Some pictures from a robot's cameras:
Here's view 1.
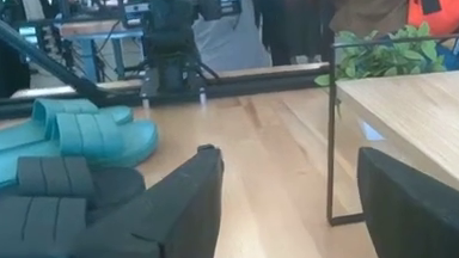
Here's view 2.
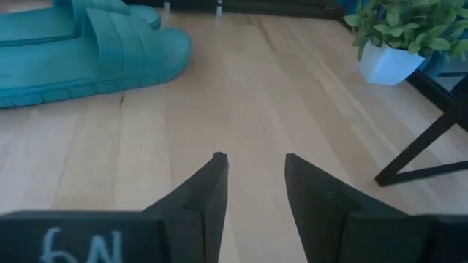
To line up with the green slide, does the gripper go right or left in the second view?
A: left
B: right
A: left
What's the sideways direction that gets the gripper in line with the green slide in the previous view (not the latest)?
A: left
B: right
A: left
